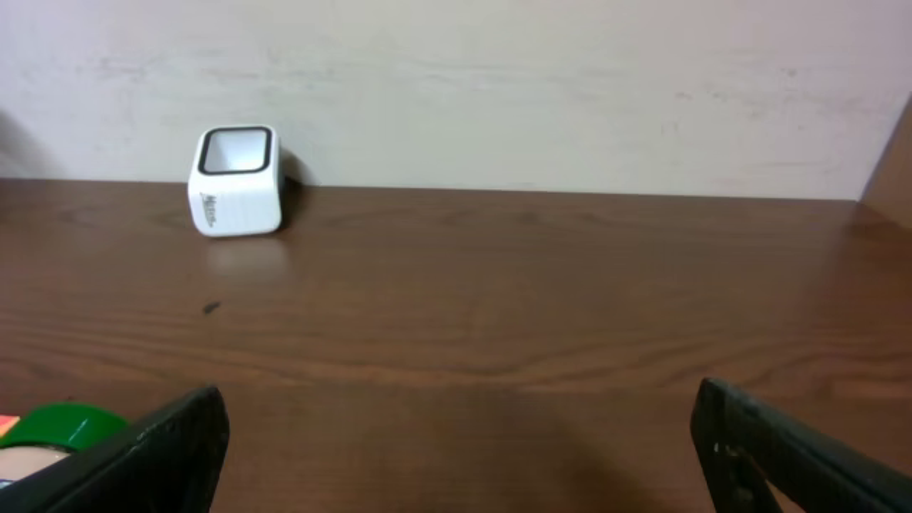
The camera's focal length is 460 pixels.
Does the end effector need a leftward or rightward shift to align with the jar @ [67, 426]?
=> That's left.
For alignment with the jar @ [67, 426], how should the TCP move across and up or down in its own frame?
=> You'd move 17.6 cm left and 8.7 cm down.
